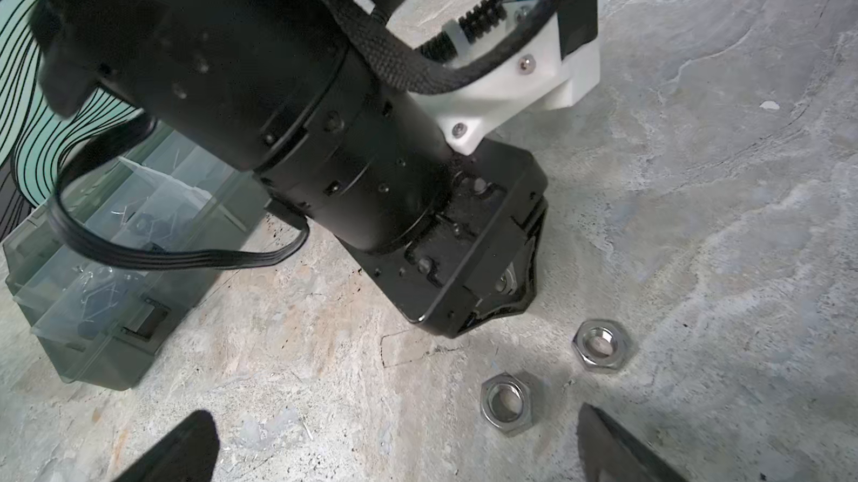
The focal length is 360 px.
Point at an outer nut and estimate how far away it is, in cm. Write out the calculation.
Pixel: (506, 403)
Endpoints: (480, 406), (531, 403)
Size in the image = √((531 − 480)² + (406 − 403)²) = 51 px
True size ≈ 2.5 cm
Distance = focal length × true size ÷ size in the image = 360 × 2.5 ÷ 51 = 17.6 cm
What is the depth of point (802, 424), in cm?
14.4
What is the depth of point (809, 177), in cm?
19.4
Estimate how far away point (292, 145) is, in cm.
10.1
